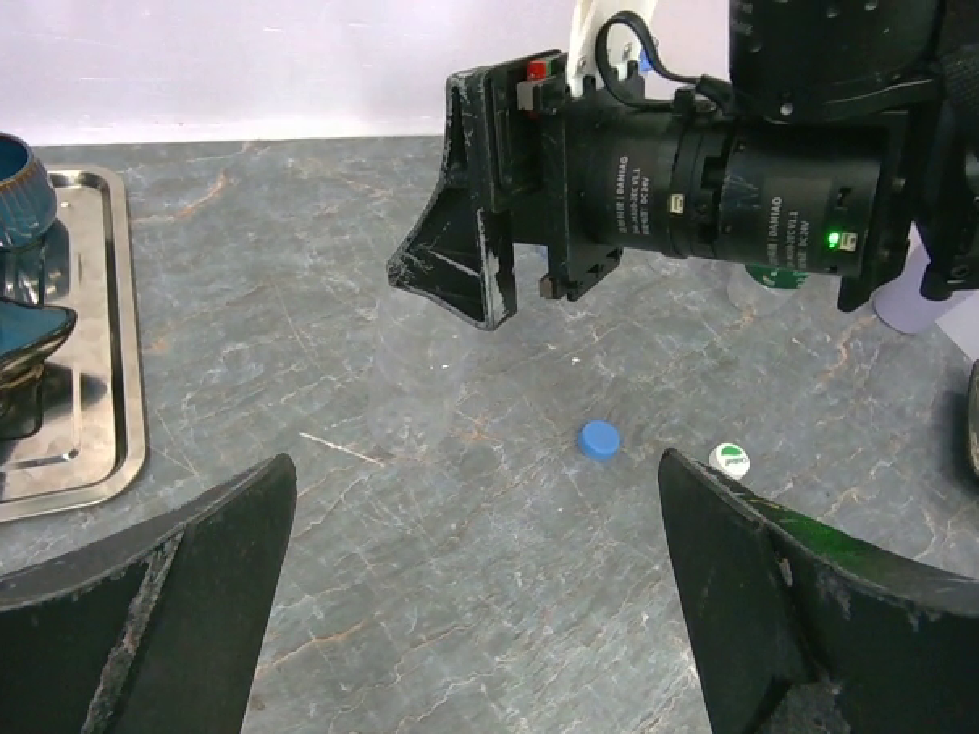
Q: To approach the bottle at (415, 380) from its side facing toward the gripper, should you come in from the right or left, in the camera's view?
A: right
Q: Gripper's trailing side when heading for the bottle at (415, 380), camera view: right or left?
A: right
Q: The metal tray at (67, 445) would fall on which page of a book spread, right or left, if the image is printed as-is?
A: left
